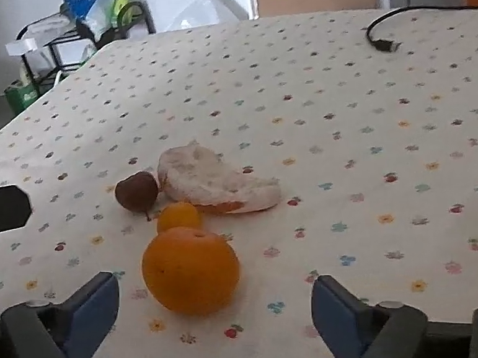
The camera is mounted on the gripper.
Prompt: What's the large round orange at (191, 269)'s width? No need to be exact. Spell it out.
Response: Four centimetres

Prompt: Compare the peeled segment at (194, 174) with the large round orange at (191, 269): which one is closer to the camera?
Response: The large round orange

